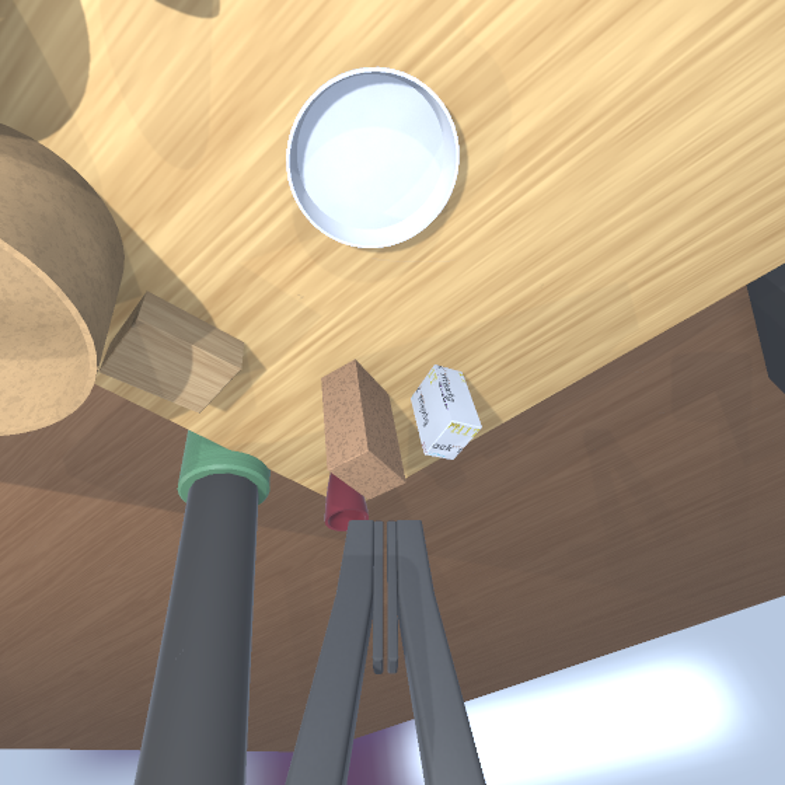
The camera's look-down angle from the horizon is 43°.
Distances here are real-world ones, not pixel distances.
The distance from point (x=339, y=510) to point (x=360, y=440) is 14.9 cm.
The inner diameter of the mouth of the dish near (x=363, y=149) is 9.9 cm.
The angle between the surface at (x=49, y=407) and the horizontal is 86°.
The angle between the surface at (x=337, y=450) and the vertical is 0°.
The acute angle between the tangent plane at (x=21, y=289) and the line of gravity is 90°.
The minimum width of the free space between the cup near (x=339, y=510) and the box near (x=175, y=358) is 16.5 cm.
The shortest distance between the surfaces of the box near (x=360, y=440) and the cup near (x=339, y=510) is 7.9 cm.
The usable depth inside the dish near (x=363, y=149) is 1.4 cm.
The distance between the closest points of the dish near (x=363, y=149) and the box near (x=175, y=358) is 11.9 cm.
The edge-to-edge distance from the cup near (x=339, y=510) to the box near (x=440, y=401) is 10.9 cm.
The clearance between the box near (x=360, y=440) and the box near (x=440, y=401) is 2.3 cm.
